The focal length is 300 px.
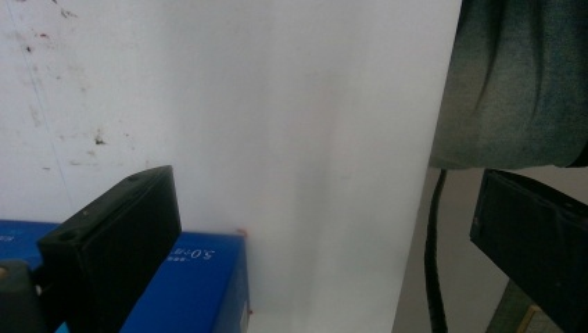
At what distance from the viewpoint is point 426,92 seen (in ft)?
0.677

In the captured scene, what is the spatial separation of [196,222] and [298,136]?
0.118 m

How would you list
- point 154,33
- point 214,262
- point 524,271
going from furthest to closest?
point 214,262, point 154,33, point 524,271

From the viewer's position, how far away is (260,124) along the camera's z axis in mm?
222

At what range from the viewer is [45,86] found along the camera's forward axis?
0.723ft

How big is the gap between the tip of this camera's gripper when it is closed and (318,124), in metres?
0.113

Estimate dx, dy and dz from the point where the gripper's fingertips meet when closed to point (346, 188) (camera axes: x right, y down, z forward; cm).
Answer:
(3.1, 0.9, 12.4)

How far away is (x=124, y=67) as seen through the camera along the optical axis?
212 millimetres

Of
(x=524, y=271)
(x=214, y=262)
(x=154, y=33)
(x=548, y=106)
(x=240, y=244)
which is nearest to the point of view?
(x=524, y=271)

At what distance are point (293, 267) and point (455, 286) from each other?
1021mm

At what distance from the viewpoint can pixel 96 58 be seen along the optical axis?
0.211 m

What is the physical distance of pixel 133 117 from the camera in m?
0.225

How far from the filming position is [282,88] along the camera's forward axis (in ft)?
0.692

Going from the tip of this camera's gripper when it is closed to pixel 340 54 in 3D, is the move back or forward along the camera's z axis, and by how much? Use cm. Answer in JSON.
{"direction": "forward", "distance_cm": 8.7}

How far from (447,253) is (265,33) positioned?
40.65 inches

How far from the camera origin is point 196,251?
9.40 inches

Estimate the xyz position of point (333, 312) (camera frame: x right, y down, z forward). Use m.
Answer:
(0.038, 0.141, 0.289)

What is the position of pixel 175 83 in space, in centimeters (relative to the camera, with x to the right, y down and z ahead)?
(-8.5, -5.9, 21.4)

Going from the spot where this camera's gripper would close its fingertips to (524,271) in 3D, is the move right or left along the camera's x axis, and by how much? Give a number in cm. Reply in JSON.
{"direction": "right", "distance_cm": 4.9}

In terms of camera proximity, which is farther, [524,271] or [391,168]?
[391,168]

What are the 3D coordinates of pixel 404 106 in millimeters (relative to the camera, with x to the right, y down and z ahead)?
(77, -42, 211)

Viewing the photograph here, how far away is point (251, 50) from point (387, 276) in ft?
0.718

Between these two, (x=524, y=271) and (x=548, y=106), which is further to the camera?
(x=548, y=106)

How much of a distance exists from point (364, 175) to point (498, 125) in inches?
7.49

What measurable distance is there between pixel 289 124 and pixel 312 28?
0.066 metres

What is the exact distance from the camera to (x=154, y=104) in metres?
0.221
